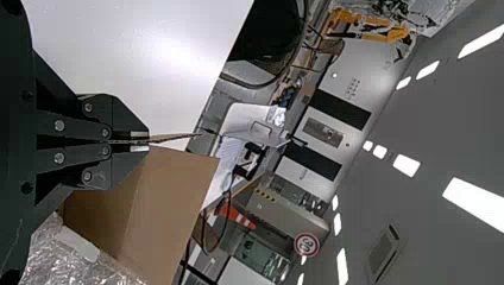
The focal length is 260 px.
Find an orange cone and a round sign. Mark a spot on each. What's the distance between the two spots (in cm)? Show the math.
Orange cone: pixel (235, 216), depth: about 487.2 cm
Round sign: pixel (307, 245), depth: about 477.7 cm
Difference across the image: about 142.7 cm
Depth difference = 487.2 - 477.7 = 9.5 cm
Straight-line distance = sqrt(difference across the image^2 + depth difference^2) = sqrt(142.7^2 + 9.5^2) = 143.0 cm
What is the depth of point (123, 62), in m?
0.325
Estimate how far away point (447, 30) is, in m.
6.715
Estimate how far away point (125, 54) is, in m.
0.323
